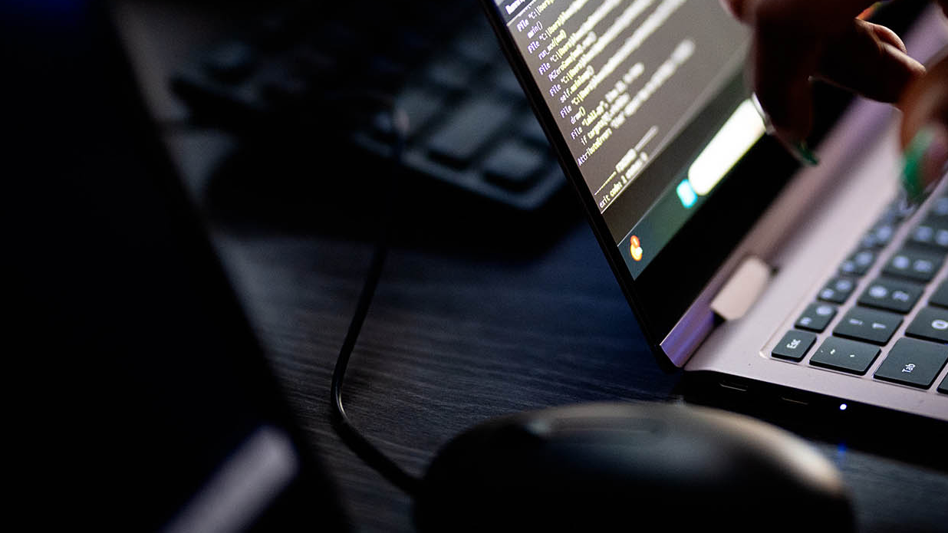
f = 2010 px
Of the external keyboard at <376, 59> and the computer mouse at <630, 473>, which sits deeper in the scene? The external keyboard is farther.
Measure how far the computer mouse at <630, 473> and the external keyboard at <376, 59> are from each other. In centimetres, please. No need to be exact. Best guess: 28 centimetres.
